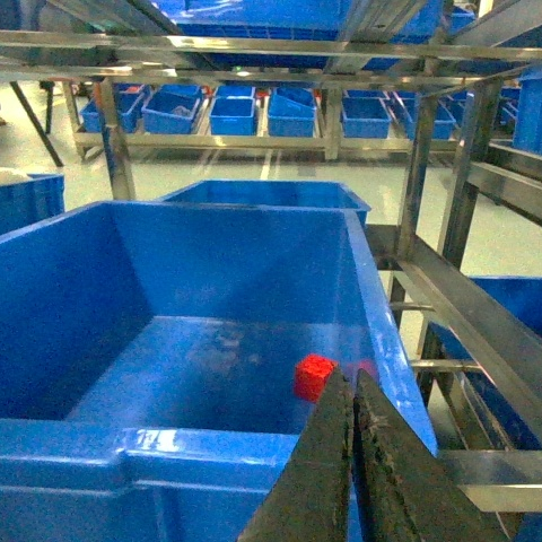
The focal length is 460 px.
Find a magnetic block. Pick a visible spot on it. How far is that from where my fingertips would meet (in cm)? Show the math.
Where the fingertips would meet: at (349, 386), depth ~ 10.1 cm
Magnetic block: at (315, 376), depth ~ 47.4 cm
Forward = object depth - fingertip depth = 47.4 - 10.1 = 37.3 cm
Right of the fingertips ~ -0.2 cm
Down from the fingertips ~ 7.4 cm
Distance = sqrt(forward**2 + right**2 + down**2) = sqrt(37.3**2 + (-0.2)**2 + 7.4**2) = 38.0 cm
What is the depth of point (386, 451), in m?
0.074
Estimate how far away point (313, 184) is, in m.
1.024
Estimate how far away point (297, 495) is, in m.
0.065
